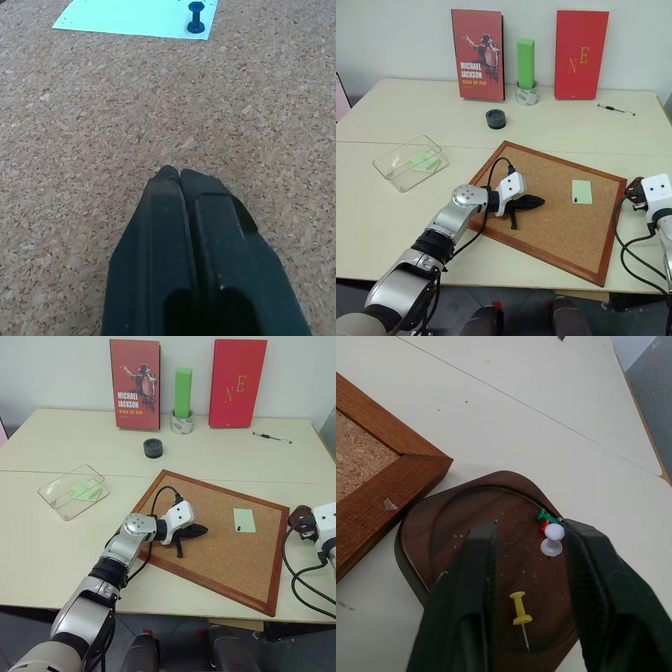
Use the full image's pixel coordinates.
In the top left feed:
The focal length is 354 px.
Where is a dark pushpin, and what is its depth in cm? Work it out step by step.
Location: (194, 18)
Edge pixels: (196, 1), (196, 33)
Apparent size = 33 - 1 = 32 px
True size: about 1.3 cm
Depth = focal length * true size / apparent size = 354 * 1.3 / 32 = 14.4 cm
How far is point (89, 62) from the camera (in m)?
0.150
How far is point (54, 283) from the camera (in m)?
0.093
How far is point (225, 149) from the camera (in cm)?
11.5
